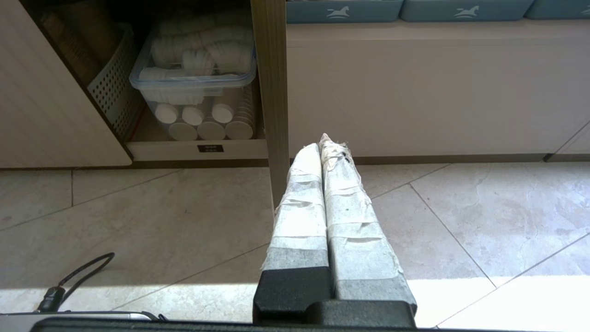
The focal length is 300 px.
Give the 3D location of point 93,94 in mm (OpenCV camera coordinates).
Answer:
(-505, -184, 732)

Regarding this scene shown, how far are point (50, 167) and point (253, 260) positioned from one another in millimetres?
678

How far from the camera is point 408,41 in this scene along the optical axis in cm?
59.8

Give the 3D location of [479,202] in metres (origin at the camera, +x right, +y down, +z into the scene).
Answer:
(0.534, 0.100, 0.857)

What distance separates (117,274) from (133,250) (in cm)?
6.6

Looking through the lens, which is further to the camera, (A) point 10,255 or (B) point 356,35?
(A) point 10,255

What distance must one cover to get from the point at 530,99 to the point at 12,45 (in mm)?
1146

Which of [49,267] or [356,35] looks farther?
[49,267]

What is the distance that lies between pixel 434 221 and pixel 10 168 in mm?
1293

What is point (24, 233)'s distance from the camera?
79.1 centimetres

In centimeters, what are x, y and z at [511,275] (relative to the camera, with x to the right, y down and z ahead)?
(53.4, 26.6, 72.5)

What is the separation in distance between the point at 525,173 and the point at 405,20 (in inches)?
25.86

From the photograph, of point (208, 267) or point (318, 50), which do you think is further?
point (208, 267)

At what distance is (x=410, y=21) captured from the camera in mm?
627

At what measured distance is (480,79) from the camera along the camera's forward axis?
0.675 meters

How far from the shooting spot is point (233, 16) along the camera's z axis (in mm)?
907

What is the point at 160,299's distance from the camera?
2.254 feet

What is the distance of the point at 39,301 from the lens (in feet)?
2.263

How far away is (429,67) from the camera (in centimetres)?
64.8

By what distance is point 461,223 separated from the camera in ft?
2.675

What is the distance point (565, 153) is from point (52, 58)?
1379 millimetres
